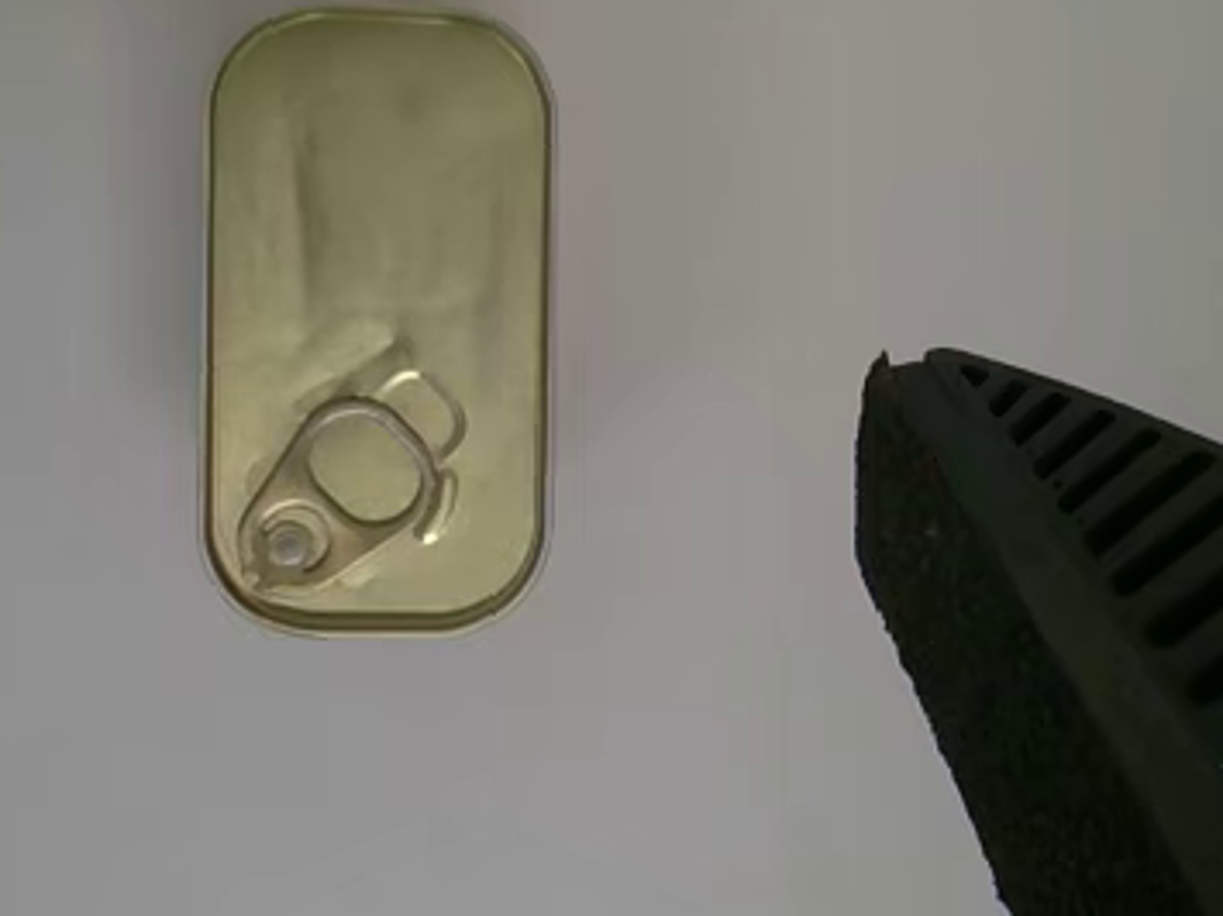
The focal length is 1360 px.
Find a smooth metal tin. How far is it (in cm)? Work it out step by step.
Position in the image: (380, 139)
Opposite edges: (373, 632), (381, 12)
Span in the image = √((381 - 373)² + (632 - 12)²) = 620 px
Physical span ≈ 10.0 cm
Distance = focal length × physical span / span in the image = 1360 × 10.0 / 620 = 21.9 cm
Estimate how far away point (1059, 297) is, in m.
0.28
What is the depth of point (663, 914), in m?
0.27
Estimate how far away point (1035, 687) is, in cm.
8.0
